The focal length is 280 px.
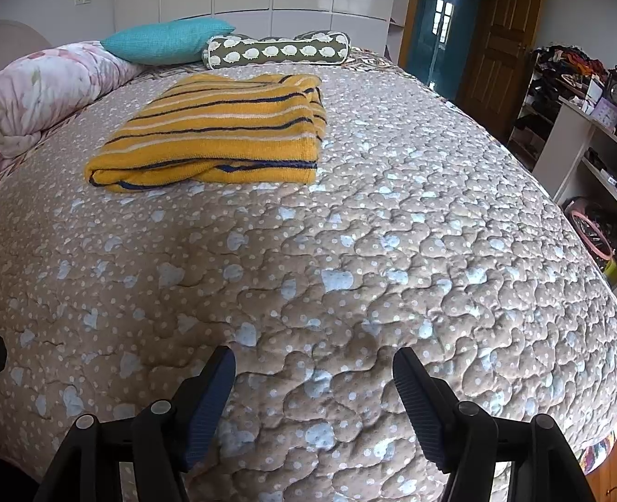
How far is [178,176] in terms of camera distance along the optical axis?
0.664 feet

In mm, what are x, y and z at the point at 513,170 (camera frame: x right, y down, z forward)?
(266, -112, 291)

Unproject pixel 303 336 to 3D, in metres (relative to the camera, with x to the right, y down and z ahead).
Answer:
(-0.002, 0.041, 0.134)

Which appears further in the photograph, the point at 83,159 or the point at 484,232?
the point at 83,159

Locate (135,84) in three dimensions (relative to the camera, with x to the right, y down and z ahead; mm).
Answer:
(-482, -475, 582)

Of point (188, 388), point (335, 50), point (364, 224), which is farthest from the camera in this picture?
point (335, 50)

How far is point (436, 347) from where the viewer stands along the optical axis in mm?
130

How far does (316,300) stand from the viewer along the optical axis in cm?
14.7

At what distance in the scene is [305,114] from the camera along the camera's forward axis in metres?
0.20

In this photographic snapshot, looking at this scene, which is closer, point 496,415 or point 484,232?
point 496,415

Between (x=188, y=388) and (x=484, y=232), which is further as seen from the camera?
(x=484, y=232)

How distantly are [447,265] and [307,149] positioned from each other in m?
0.12

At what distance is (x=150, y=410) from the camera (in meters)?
0.06

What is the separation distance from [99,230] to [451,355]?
252mm

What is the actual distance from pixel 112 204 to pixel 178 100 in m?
0.12

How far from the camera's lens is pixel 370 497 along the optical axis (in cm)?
8.5

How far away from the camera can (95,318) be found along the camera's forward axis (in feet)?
0.41

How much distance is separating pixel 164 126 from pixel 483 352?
283 mm

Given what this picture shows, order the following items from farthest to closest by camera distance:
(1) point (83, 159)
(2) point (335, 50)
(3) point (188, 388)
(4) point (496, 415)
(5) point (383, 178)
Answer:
(2) point (335, 50) → (1) point (83, 159) → (5) point (383, 178) → (4) point (496, 415) → (3) point (188, 388)

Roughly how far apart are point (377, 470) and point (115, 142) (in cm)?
29.7

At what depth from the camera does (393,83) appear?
56.2 centimetres

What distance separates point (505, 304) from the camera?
14.8 centimetres

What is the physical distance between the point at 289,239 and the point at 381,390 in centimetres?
10.3
